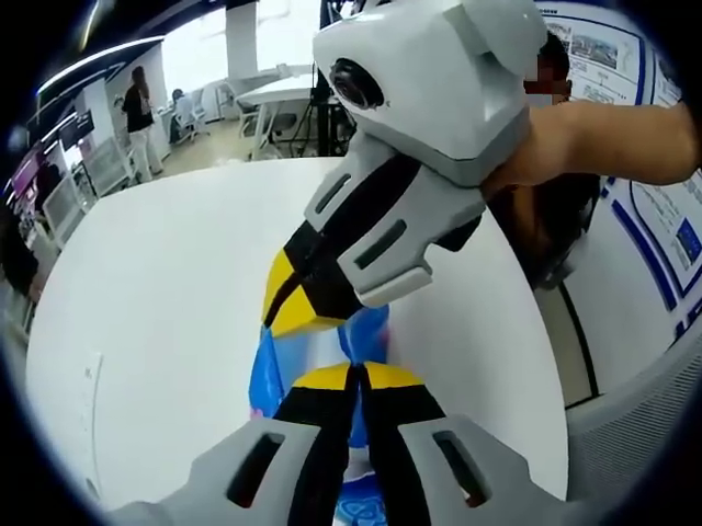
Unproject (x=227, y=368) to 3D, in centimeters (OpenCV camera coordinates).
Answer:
(-12.0, 9.8, 17.0)

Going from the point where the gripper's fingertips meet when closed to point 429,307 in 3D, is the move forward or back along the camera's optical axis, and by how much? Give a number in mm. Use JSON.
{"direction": "forward", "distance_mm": 98}

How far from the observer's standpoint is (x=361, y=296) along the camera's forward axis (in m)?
0.097

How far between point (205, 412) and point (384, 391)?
179 mm

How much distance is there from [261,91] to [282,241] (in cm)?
184.9

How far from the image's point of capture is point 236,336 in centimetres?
19.1

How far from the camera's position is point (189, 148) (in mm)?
2628

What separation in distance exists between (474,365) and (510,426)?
78mm

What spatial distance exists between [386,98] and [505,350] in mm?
238

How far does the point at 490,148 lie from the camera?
59 millimetres

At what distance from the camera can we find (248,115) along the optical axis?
150.3 cm

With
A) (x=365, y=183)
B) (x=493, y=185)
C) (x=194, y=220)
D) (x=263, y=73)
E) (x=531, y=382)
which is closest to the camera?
(x=493, y=185)

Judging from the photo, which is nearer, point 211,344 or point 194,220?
point 211,344

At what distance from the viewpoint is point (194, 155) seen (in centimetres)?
239.5

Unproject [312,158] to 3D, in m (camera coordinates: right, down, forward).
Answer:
(-0.094, -0.204, 0.423)

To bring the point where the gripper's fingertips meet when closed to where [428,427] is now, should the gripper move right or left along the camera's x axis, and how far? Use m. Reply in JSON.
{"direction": "right", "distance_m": 0.023}

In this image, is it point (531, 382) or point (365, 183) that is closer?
point (365, 183)

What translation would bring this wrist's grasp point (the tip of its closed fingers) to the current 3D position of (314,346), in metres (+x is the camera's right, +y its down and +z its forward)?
(-0.037, 0.025, 0.068)

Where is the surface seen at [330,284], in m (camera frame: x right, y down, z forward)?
(-0.013, 0.011, 0.104)

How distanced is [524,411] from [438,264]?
7.64 inches

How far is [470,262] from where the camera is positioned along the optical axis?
0.862 feet

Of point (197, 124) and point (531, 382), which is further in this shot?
point (197, 124)

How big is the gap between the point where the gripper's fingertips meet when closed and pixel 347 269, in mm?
53

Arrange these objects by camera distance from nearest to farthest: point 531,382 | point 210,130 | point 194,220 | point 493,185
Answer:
point 493,185 → point 531,382 → point 194,220 → point 210,130

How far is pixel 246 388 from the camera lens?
0.161 meters

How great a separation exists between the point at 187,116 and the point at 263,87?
191.7 cm

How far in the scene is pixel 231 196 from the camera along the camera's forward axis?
1.107 feet
